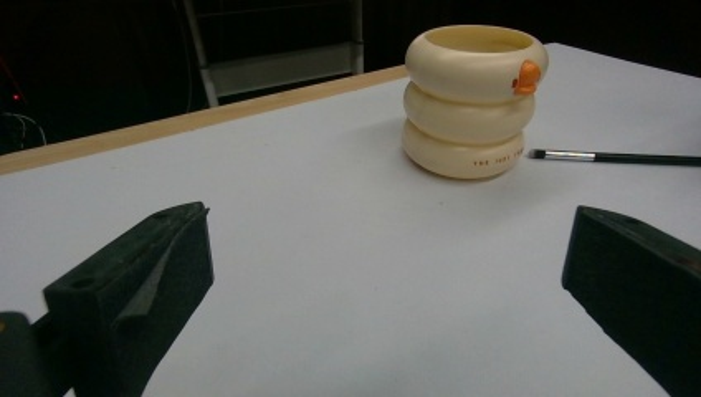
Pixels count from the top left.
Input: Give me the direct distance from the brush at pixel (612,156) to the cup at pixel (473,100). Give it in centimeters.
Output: 15.7 centimeters
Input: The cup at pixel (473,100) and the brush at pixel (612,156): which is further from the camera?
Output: The brush
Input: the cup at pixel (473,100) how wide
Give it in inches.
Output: 3.8 inches
